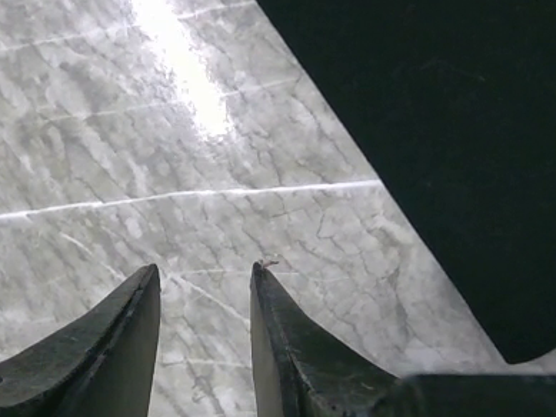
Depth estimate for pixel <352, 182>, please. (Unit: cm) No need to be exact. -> 22 cm
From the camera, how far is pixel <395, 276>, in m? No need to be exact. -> 0.22 m
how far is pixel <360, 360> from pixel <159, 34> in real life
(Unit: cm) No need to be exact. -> 18 cm
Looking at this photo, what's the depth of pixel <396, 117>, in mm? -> 210 mm
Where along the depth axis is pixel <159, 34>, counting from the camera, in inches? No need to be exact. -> 9 in
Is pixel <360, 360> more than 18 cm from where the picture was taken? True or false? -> false
